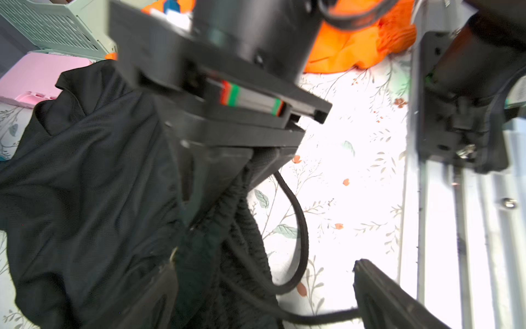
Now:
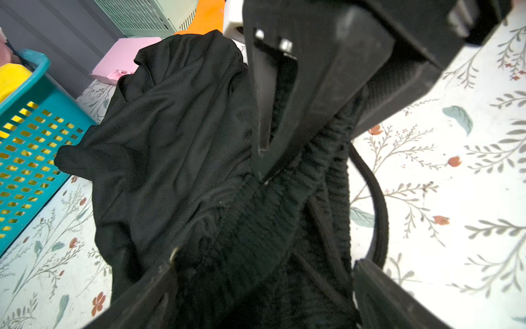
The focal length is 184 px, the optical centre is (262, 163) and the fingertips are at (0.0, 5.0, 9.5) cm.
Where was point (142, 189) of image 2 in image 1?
[77, 233]
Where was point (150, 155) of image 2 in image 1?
[85, 193]
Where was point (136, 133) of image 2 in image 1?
[63, 170]
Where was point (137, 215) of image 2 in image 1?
[73, 263]
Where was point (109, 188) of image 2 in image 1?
[31, 237]
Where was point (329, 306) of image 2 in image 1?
[256, 311]
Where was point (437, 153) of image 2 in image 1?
[336, 176]
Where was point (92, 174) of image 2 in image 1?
[5, 223]
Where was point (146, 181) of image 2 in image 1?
[82, 224]
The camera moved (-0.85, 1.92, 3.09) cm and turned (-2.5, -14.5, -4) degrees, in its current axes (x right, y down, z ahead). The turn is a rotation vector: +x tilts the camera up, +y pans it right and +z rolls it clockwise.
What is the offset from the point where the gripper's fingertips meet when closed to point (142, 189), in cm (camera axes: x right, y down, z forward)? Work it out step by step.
Match in image 1: (77, 233)
Lens distortion: small, but non-square pixels can throw off triangulation
Estimated depth ≈ 18.7 cm
Right of the camera = (x − centre x) × depth / focal length = (142 − 262) × 18.7 / 184 = -12.2 cm
Down from the camera = (y − centre y) × depth / focal length = (189 − 163) × 18.7 / 184 = 2.6 cm
From the fingertips = (right, down, depth) − fingertips = (-12.2, 2.6, 18.7) − (0.0, 5.0, 9.5) = (-12.2, -2.4, 9.2) cm
Would the fingertips close on that exact spot? no
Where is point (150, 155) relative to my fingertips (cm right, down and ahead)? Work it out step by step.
Match in image 1: (85, 193)
Lens distortion: small, but non-square pixels can throw off triangulation
Estimated depth ≈ 22.0 cm
Right of the camera = (x − centre x) × depth / focal length = (150 − 262) × 22.0 / 184 = -13.4 cm
Down from the camera = (y − centre y) × depth / focal length = (155 − 163) × 22.0 / 184 = -1.0 cm
From the fingertips = (right, down, depth) − fingertips = (-13.4, -1.0, 22.0) − (0.0, 5.0, 9.5) = (-13.4, -6.0, 12.5) cm
Would the fingertips close on that exact spot? no
